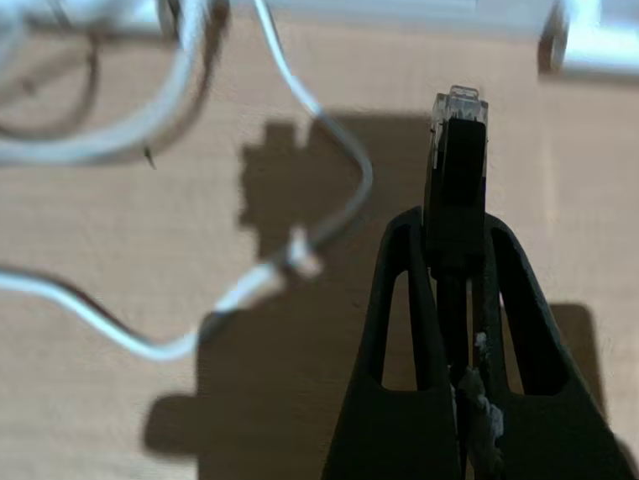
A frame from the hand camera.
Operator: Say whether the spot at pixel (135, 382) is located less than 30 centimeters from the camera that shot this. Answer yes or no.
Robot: yes
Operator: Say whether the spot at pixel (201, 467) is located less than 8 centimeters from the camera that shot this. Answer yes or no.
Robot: no
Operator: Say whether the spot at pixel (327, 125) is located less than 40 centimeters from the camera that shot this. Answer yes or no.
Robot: yes
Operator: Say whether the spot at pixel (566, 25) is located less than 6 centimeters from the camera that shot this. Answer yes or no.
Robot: no
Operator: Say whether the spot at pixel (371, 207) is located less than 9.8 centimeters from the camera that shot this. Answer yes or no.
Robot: no
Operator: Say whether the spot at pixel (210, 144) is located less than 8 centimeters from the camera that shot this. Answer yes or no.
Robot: no
